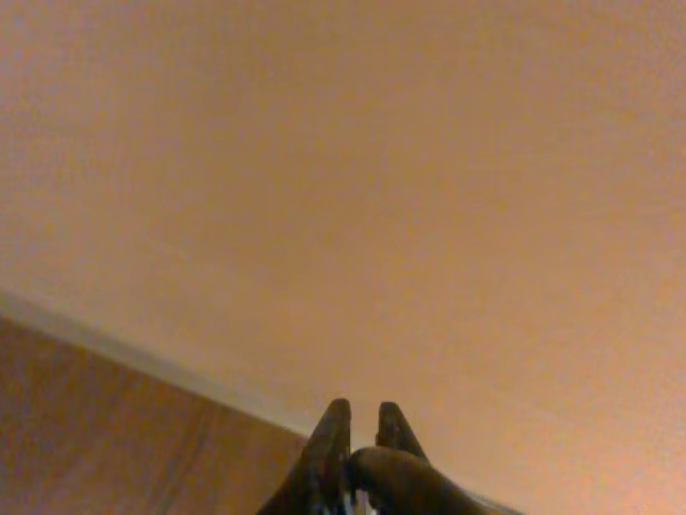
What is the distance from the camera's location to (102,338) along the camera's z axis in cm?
40.7

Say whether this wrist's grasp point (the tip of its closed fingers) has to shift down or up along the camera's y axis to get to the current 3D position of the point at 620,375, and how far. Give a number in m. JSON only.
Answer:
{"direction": "down", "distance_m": 0.034}

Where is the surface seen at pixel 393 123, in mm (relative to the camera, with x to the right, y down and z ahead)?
(23, -59, 204)

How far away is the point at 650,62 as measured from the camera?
15.9 cm

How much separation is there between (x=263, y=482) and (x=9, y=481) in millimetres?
182

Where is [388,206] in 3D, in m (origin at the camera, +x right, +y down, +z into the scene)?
(0.023, -0.025, 0.232)

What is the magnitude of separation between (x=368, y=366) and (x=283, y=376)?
7.7cm

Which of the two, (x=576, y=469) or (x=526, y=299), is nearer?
(x=526, y=299)

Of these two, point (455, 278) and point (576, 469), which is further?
point (576, 469)

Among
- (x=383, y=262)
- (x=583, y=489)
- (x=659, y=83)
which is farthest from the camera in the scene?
(x=583, y=489)

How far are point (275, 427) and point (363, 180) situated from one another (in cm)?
26.5

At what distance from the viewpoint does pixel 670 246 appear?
0.655 feet

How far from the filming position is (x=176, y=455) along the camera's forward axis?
1.241 ft

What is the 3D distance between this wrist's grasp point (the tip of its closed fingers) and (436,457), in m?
0.315

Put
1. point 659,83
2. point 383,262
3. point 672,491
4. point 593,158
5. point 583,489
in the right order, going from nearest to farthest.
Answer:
point 659,83
point 593,158
point 383,262
point 672,491
point 583,489

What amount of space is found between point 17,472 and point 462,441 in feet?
1.085

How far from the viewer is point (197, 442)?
387mm

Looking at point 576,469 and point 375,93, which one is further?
point 576,469

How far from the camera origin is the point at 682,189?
18.3cm

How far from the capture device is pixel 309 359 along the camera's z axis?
339 mm

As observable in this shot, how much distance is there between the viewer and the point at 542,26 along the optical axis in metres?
0.163

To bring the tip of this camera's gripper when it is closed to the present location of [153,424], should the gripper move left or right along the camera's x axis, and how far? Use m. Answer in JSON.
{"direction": "left", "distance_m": 0.160}

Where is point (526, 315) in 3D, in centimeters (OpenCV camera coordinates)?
(10.1, 3.2, 25.0)

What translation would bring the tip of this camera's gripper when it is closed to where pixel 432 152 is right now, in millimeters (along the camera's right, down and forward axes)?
(35, -82, 111)

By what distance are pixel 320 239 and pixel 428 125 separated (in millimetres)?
92

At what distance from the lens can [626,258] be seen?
0.210m

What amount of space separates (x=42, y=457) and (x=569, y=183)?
1.341 ft
